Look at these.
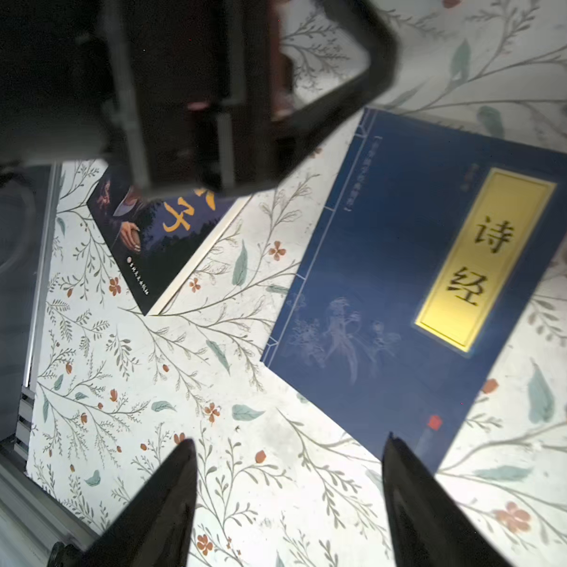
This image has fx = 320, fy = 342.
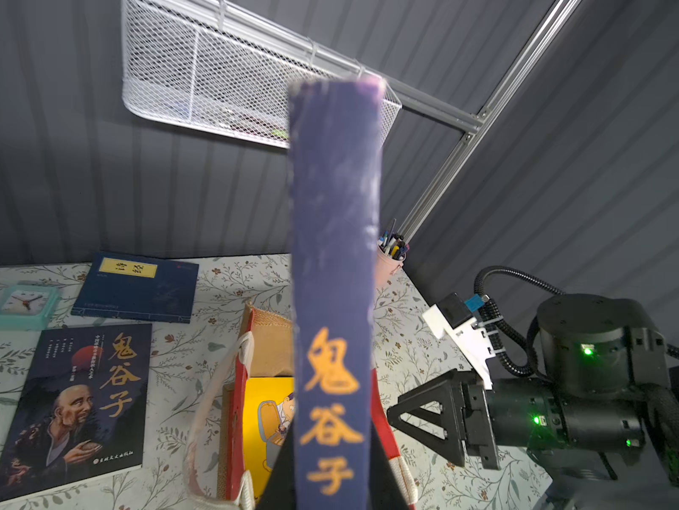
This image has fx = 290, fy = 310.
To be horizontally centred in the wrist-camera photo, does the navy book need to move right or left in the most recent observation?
Right

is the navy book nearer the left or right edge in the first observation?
Right

